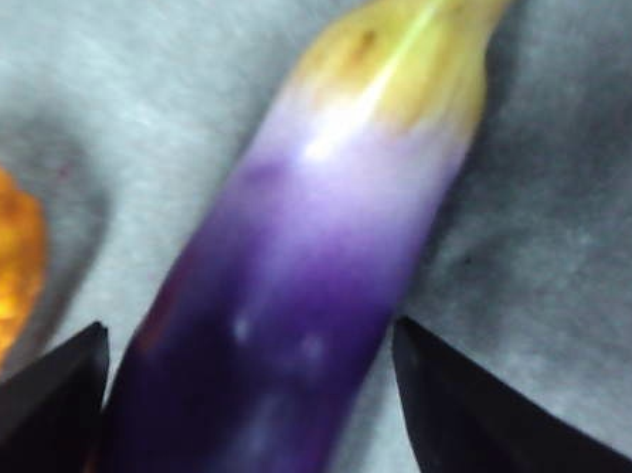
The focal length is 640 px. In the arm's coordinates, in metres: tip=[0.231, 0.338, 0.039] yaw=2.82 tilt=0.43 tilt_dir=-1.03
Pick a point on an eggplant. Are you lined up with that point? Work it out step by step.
Eggplant: at (281, 333)
Where the gripper would land: (254, 341)
Offset right in the picture ≈ 0.012 m
Offset up in the picture ≈ 0.011 m
Picture right, in the arm's axes = (cos(yaw), sin(yaw)) = (cos(2.82), sin(2.82)) = (-0.949, 0.316)
Picture up, in the arm's axes = (-sin(yaw), cos(yaw)) = (-0.316, -0.949)
Move = offset right · picture right + offset up · picture up = 0.012 · (-0.949, 0.316) + 0.011 · (-0.316, -0.949) = (-0.015, -0.007) m
Goal = tip + move = (0.231, 0.338) + (-0.015, -0.007) = (0.216, 0.331) m
Length of the move = √((-0.015)² + (-0.007)²) = 0.017 m
Lined up (within 0.02 m)? 0.017 < 0.02, so yes
